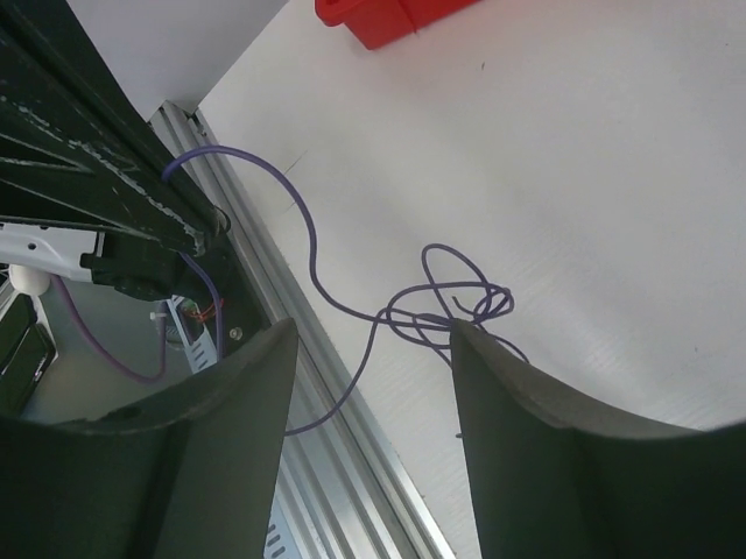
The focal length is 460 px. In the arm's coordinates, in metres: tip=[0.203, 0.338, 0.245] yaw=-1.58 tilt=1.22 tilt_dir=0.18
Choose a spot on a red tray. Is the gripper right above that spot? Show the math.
Red tray: at (379, 22)
Where the gripper would land: (517, 378)
Offset right in the picture ≈ -0.091 m
Offset up in the picture ≈ 0.340 m
Picture right, in the arm's axes = (cos(yaw), sin(yaw)) = (cos(-1.58), sin(-1.58)) = (-0.009, -1.000)
Picture up, in the arm's axes = (-sin(yaw), cos(yaw)) = (1.000, -0.009)
Move = offset right * picture right + offset up * picture up = -0.091 * (-0.009, -1.000) + 0.340 * (1.000, -0.009) = (0.341, 0.088) m
New position = tip + move = (0.203, 0.338) + (0.341, 0.088) = (0.544, 0.426) m
Distance to move = sqrt(0.341^2 + 0.088^2) = 0.352 m
Lined up (within 0.02 m)? 0.352 >= 0.02, so no
